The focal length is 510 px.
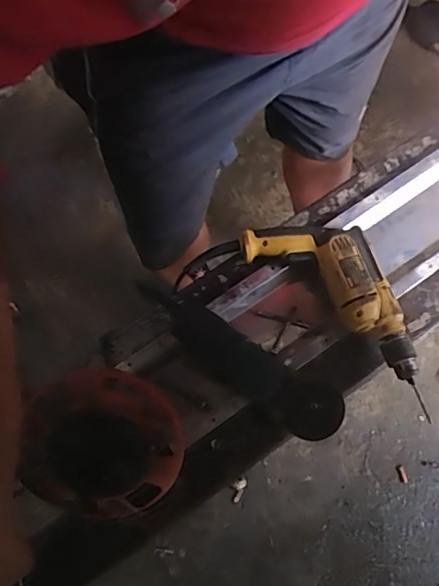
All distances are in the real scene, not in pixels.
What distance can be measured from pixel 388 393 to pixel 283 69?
2.580ft

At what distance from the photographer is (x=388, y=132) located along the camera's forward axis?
1443 millimetres

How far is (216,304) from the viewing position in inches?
28.88

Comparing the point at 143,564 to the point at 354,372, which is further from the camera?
the point at 143,564

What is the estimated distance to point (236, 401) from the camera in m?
0.696

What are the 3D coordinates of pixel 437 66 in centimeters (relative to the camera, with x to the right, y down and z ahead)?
(62.9, -64.1, 153.8)

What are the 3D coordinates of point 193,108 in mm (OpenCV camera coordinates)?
(-30, -216, 647)

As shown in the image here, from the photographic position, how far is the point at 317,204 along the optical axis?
81.2 centimetres

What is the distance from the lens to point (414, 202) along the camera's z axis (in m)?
0.800

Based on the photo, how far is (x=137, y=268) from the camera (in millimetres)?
1434

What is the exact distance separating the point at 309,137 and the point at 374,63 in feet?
0.459

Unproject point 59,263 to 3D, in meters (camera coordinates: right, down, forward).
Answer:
(-0.403, -0.067, 1.323)

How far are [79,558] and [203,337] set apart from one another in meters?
0.329

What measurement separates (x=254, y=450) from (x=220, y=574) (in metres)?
0.524

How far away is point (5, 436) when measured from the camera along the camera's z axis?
1.492ft

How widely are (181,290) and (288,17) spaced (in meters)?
0.389

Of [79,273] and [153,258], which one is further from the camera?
[79,273]

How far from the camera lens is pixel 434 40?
5.009 ft

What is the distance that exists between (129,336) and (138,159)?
0.240 metres

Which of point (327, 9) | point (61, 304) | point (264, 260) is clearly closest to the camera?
point (327, 9)

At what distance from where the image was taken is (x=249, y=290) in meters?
0.749

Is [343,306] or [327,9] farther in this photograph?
[343,306]

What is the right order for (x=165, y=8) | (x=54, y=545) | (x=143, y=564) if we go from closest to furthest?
1. (x=165, y=8)
2. (x=54, y=545)
3. (x=143, y=564)
